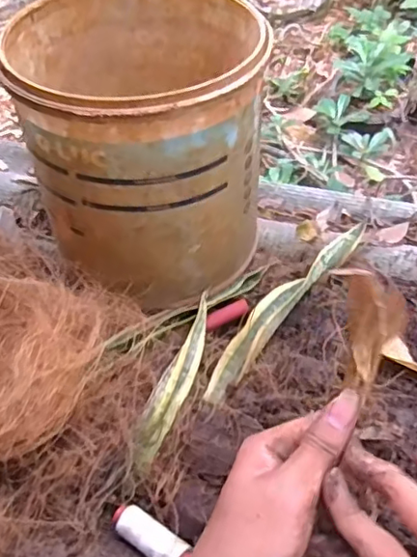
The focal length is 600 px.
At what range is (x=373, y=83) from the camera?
1.784m

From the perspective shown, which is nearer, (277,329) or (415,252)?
(277,329)

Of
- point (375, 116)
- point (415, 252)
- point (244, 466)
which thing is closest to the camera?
point (244, 466)

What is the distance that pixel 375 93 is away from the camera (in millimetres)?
1810

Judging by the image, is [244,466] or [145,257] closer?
[244,466]

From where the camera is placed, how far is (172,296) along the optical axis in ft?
1.516

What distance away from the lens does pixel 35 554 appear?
37.0 centimetres

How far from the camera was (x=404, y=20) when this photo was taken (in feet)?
7.163

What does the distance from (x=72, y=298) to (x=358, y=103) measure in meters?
1.577

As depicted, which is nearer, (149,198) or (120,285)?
(149,198)

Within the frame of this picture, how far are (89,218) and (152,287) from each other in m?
0.071

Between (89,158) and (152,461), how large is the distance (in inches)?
7.85

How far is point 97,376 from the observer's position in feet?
1.366

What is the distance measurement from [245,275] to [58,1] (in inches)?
10.13

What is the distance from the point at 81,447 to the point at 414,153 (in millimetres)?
1871

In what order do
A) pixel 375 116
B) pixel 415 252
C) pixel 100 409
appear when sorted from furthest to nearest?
pixel 375 116, pixel 415 252, pixel 100 409

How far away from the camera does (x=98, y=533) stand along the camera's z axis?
0.381 meters

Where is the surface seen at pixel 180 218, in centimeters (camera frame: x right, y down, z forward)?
(-2.0, -4.3, 42.0)

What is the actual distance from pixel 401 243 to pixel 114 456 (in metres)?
0.304

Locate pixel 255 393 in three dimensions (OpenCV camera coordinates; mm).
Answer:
(31, 76, 397)

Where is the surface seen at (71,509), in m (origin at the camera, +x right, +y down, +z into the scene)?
(-0.087, 0.146, 0.385)

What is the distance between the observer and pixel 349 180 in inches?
71.42

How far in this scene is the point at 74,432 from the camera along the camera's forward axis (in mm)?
397
